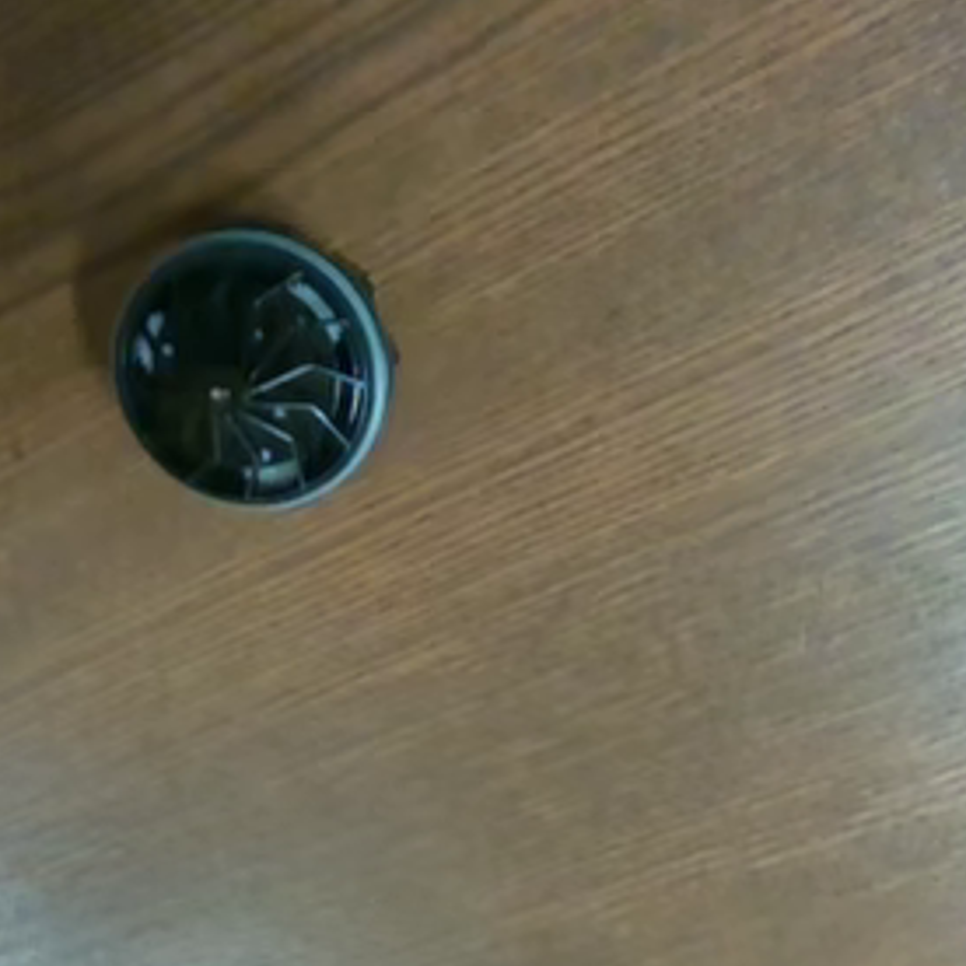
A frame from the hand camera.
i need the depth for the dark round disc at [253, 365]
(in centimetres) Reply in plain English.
The estimated depth of the dark round disc at [253, 365] from the camera is 21.0 centimetres.

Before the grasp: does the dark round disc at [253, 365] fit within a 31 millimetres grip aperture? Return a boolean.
False

